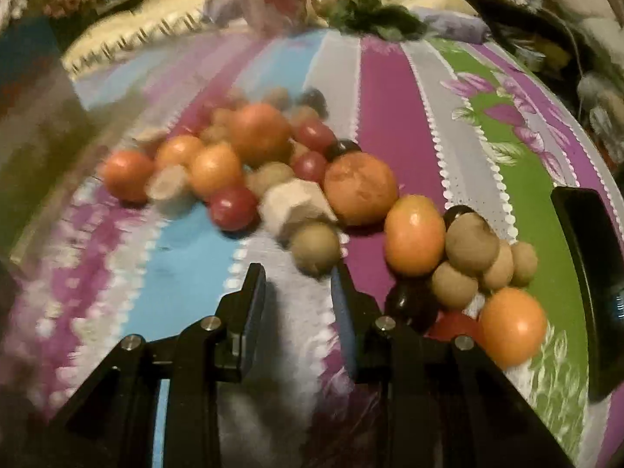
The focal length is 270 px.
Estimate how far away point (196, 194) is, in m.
0.168
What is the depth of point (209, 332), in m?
0.073
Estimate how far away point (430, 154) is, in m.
0.169
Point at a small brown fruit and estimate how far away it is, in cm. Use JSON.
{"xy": [315, 248], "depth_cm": 12.1}
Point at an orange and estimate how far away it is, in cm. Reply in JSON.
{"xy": [416, 235], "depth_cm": 10.8}
